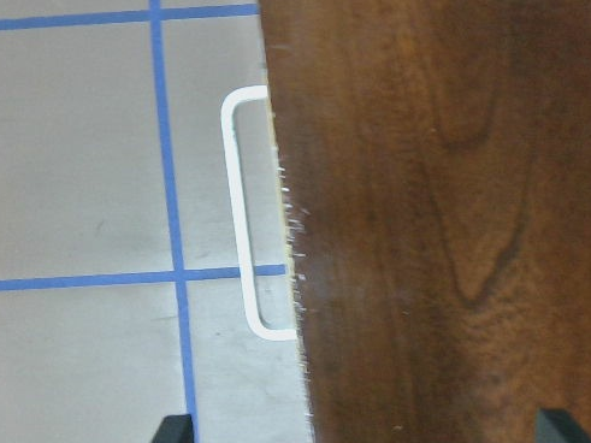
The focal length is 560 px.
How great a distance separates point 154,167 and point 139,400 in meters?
0.223

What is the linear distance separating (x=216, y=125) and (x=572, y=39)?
0.313m

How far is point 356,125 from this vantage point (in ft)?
1.005

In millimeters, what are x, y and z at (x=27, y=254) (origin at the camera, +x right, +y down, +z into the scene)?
(-252, 31, 535)

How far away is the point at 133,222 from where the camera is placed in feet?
1.735

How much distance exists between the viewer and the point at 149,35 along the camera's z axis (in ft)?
1.687

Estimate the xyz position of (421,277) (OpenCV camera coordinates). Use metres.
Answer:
(0.072, 0.032, 0.314)

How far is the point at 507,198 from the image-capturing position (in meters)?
0.309

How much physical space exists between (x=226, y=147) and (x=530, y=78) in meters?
0.290

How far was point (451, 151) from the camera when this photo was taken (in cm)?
30.7

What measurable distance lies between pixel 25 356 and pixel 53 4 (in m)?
0.330

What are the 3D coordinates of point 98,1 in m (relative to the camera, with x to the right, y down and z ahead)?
(-0.178, -0.199, 0.513)

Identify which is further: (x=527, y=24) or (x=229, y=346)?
(x=229, y=346)

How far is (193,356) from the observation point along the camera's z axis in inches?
21.16

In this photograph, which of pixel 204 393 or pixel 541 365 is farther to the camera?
pixel 204 393

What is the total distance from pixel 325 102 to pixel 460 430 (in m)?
0.204

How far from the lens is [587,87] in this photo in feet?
0.992

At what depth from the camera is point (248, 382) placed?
1.765 feet

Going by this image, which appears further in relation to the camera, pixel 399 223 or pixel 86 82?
pixel 86 82

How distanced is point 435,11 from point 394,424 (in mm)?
233

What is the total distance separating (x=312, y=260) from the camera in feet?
1.028
